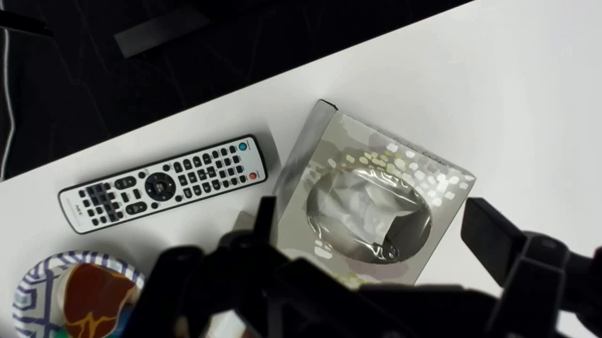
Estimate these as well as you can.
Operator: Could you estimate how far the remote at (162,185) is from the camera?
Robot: 325 mm
